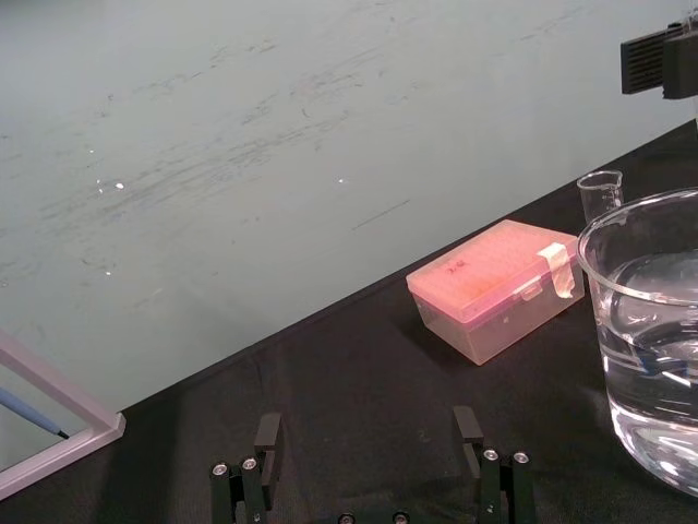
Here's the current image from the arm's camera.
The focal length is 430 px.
For this image, determine the depth of the surface at (364,19).
~604 mm.
Need to know how much deeper the surface at (123,492) is than the surface at (671,66).
~58 mm.
Can you see whether the surface at (107,342) or the pink box at (497,287) is farther from the camera?
The surface at (107,342).
Looking at this photo, what's the depth of the surface at (254,380)?
~392 mm.
How far apart are the surface at (517,195) and the surface at (364,19) in real space, point to point?
~412 mm.
How far is the surface at (671,66) to the pink box at (497,287)?
~179 mm.
Is the surface at (517,195) in front of the surface at (189,322), as seen from the camera? Reply YES or NO.
NO.
